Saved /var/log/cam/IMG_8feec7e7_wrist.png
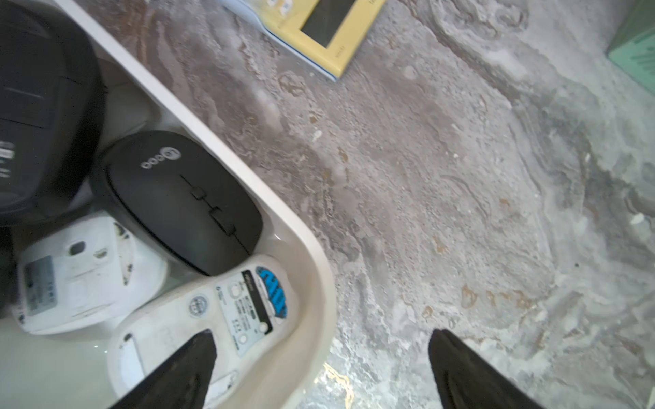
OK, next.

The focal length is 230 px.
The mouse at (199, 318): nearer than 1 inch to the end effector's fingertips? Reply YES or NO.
NO

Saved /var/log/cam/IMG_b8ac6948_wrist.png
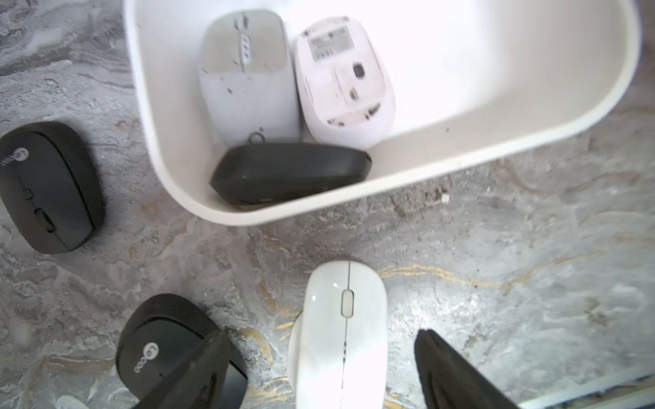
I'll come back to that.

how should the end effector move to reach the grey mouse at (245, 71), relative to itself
1.9 inches to the left, 3.8 inches up and 4.0 inches forward in the gripper frame.

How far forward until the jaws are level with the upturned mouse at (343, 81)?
Around 4.0 inches to go.

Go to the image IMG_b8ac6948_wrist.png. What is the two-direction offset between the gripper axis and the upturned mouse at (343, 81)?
Roughly 0.5 inches to the right and 3.5 inches up.

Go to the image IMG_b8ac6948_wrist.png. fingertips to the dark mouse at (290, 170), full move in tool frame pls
It's 0.6 inches to the left, 2.0 inches up and 2.0 inches forward.

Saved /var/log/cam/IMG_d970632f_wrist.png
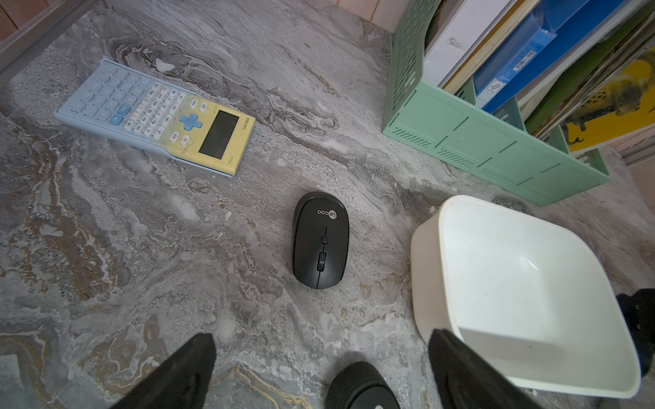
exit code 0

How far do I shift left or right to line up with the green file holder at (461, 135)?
7.6 inches to the right or so.

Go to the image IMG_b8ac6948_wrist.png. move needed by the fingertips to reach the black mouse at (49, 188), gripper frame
7.5 inches to the left, 1.1 inches up and 3.5 inches forward, relative to the hand.

